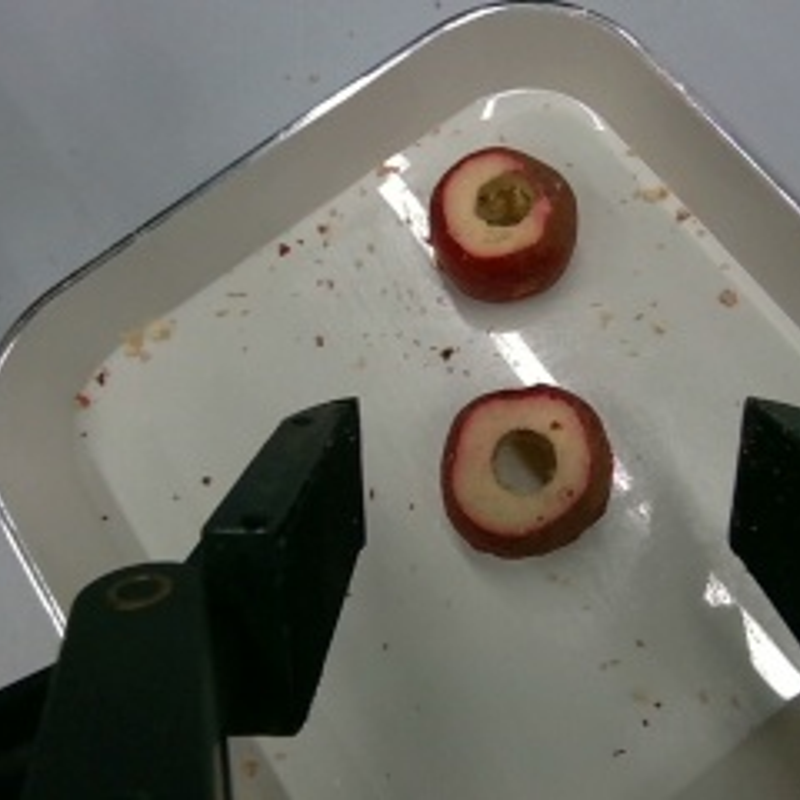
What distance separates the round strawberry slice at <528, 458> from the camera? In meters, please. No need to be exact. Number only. 0.13
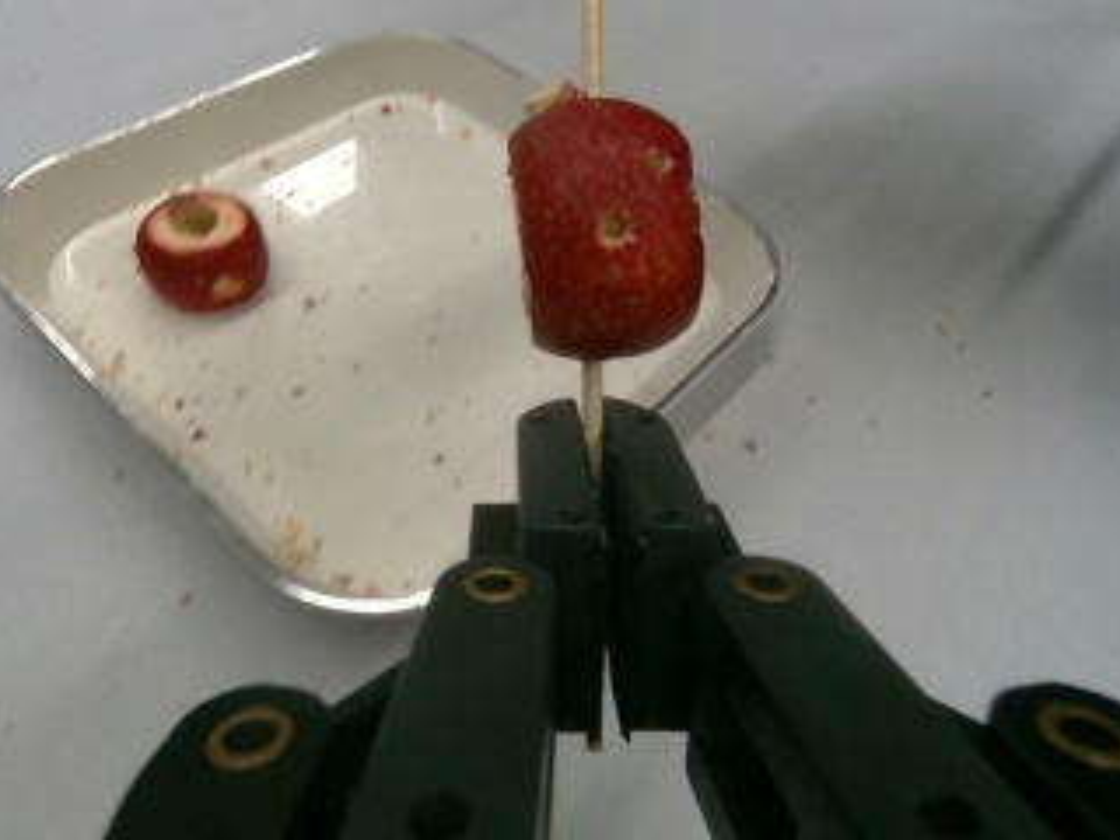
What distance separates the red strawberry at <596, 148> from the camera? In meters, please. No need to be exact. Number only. 0.08
